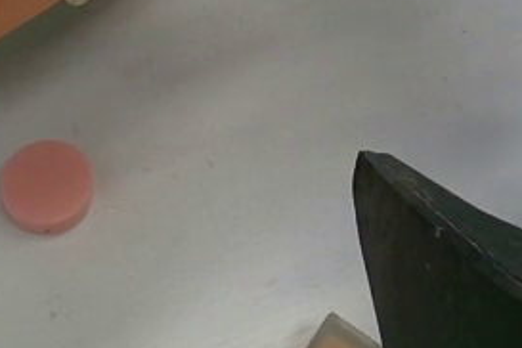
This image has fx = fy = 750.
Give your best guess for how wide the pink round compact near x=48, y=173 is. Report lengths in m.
Looks like 0.054m.
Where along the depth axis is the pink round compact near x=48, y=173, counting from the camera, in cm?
I'd say 44.9cm.
